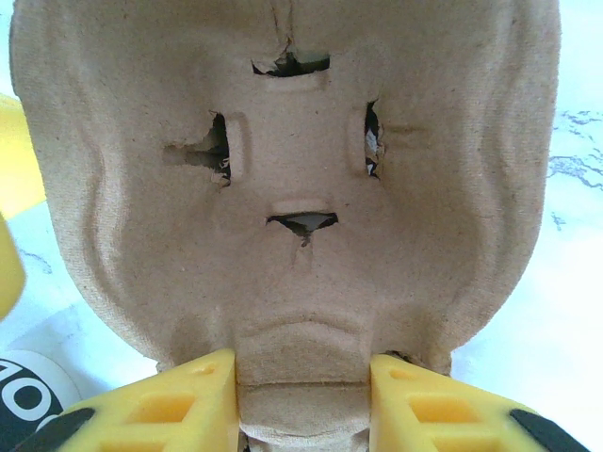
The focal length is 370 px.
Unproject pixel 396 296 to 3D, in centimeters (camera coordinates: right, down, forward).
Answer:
(2.3, 1.6, 9.0)

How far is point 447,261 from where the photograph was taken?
86mm

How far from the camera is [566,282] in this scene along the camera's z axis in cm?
13.9

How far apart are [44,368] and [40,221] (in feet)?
0.228

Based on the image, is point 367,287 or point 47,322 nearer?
point 367,287

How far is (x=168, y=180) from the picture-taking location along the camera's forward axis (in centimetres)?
9.4

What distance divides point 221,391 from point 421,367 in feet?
0.143

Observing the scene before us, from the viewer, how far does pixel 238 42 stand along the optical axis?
3.85 inches

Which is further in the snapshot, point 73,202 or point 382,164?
point 382,164

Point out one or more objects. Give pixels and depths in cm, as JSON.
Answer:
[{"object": "brown moulded-pulp cup carrier", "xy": [301, 151], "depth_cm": 11.5}]

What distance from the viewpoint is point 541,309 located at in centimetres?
14.2

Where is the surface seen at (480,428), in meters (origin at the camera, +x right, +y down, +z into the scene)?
(0.029, 0.032, 0.059)

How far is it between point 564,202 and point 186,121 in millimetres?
134

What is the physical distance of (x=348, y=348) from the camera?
0.272 ft

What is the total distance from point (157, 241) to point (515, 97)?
85mm

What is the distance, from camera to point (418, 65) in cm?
8.7

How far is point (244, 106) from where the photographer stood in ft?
0.358

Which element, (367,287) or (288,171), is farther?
(288,171)
